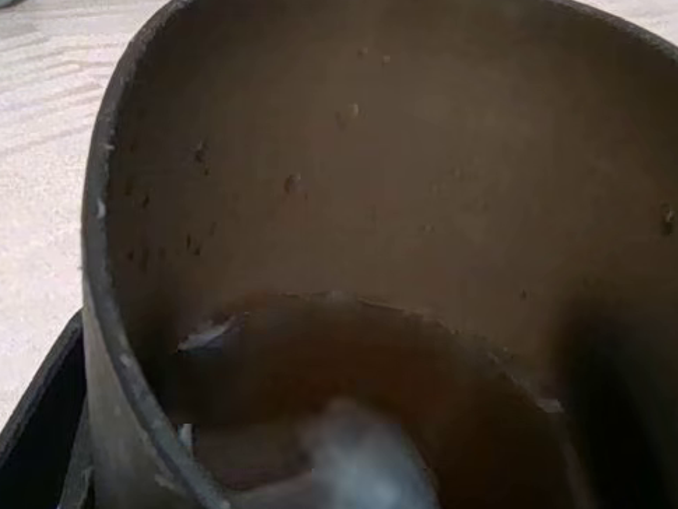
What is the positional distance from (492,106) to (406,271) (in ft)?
0.085

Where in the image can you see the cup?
[491,193]

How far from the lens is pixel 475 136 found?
118mm

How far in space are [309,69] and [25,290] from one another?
0.152 meters

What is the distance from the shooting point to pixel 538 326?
12.3 cm

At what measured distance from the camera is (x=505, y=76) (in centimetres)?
11.4

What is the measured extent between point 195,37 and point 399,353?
5.6 cm

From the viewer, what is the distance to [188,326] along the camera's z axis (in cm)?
12.0

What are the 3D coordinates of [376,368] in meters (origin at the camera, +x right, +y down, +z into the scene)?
(0.005, 0.017, 0.131)

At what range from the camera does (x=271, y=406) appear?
0.415 feet

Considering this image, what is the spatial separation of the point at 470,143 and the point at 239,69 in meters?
0.032

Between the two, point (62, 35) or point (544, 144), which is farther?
point (62, 35)

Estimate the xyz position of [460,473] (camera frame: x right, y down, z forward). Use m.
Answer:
(0.017, 0.031, 0.127)

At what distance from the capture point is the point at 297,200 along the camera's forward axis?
0.392 ft

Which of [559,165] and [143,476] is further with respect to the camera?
[559,165]

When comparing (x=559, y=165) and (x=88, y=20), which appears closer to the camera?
(x=559, y=165)

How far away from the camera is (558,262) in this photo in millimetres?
119

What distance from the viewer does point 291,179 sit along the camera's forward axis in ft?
0.385
